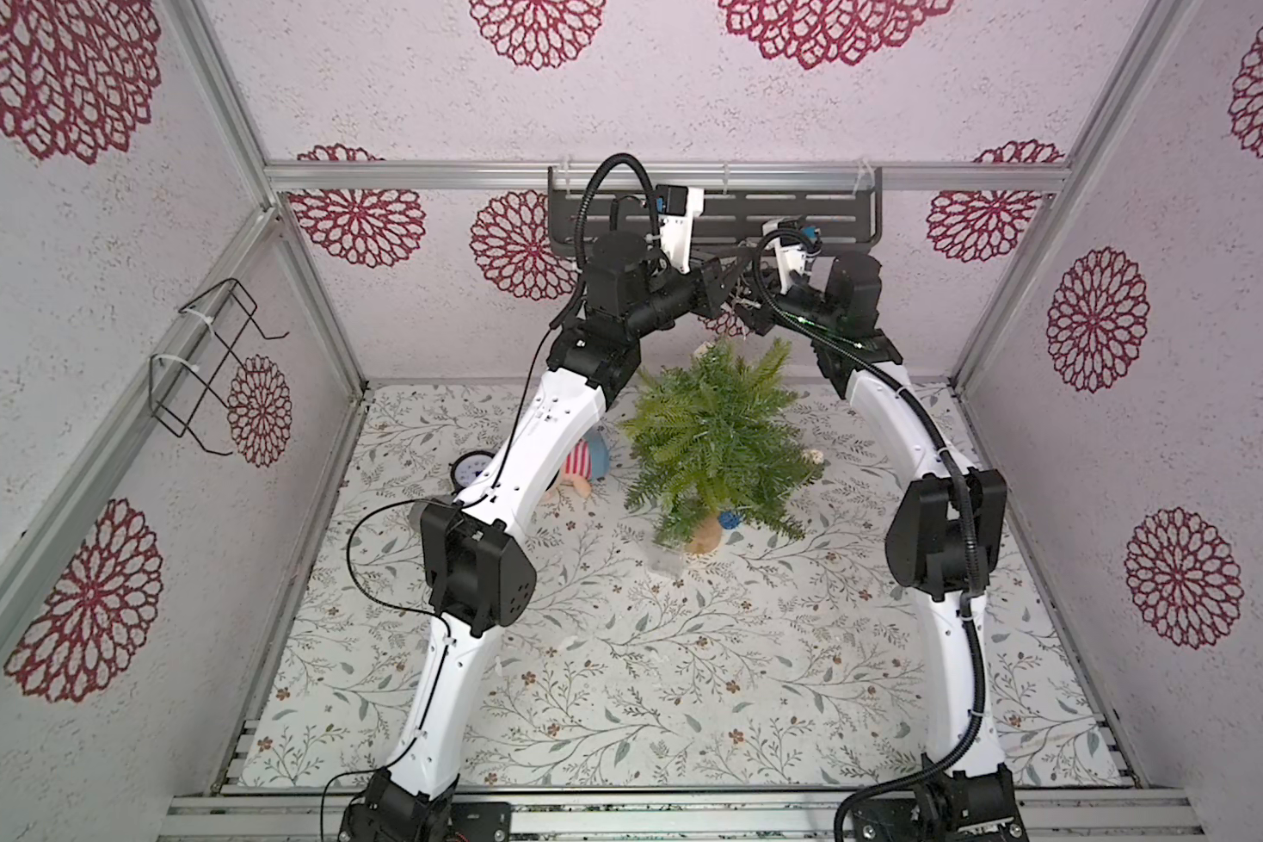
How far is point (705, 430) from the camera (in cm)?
77.2
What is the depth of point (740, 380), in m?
0.802
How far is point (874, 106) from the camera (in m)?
0.888
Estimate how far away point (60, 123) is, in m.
0.625
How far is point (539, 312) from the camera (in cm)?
115.8
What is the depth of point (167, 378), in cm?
73.2
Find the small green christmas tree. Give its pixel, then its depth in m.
(714, 438), 0.764 m
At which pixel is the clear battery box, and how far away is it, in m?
(656, 559), 0.962 m
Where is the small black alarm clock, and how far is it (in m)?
(469, 465), 1.075 m
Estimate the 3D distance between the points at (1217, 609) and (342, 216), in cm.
129.4
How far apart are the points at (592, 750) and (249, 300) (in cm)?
75.4
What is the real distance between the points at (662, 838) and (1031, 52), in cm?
110.2
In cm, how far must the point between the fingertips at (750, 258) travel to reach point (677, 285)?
11.9
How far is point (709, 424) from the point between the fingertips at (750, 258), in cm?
20.6
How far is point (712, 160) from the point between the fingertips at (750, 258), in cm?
25.7
